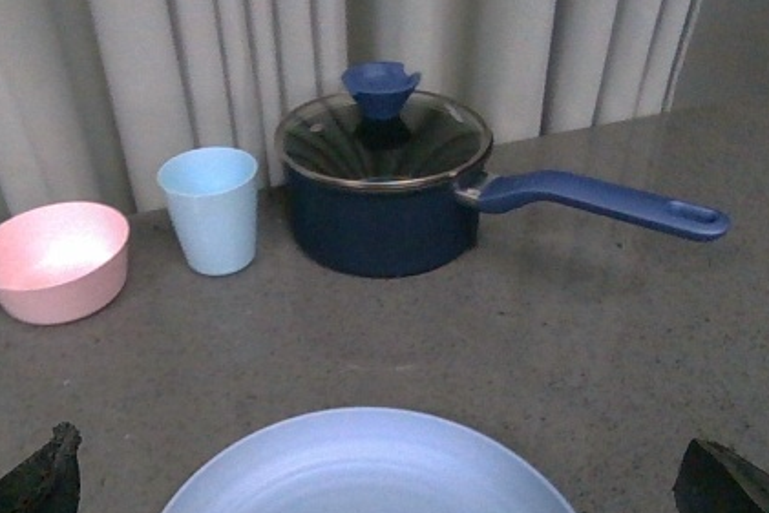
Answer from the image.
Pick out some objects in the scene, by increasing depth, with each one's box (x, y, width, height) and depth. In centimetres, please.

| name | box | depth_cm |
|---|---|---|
| dark blue saucepan | [276, 62, 453, 215] | 46.8 |
| light blue cup | [157, 146, 101, 130] | 59.7 |

